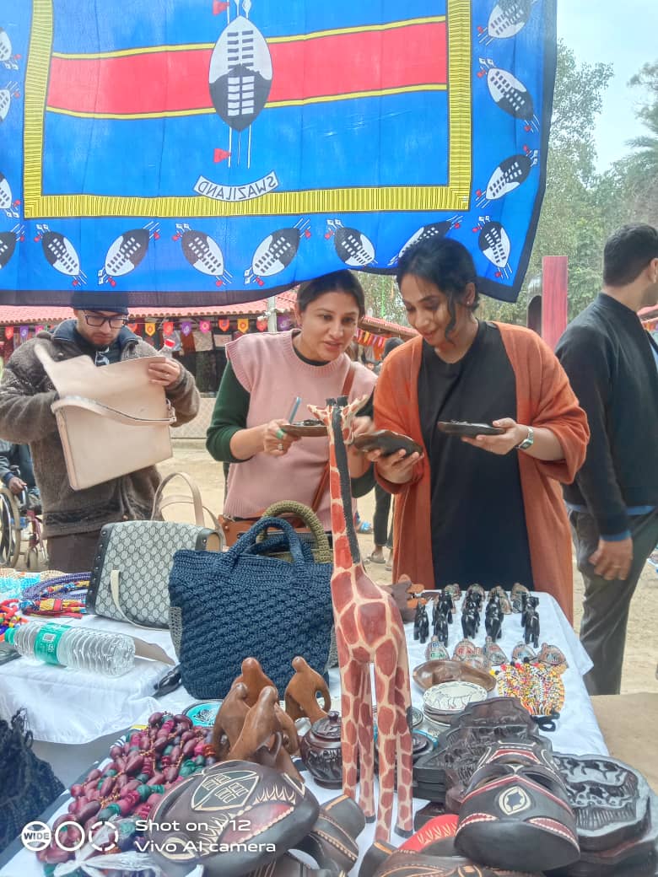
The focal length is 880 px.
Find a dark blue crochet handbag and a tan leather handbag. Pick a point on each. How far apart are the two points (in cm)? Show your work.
Dark blue crochet handbag: at (250, 609), depth ≈ 159.7 cm
Tan leather handbag: at (109, 417), depth ≈ 227.7 cm
Difference in the image plane ≈ 55.8 cm
Depth difference = 227.7 − 159.7 = 68.0 cm
Total distance = √(difference in the image plane² + depth difference²) = √(55.8² + 68.0²) = 88.0 cm
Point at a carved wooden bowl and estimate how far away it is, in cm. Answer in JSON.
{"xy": [451, 675], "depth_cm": 165.3}
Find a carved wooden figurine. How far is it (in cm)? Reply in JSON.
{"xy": [365, 649], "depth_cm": 123.2}
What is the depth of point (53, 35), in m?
2.08
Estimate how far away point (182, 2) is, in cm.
206.0
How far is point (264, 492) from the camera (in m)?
2.26
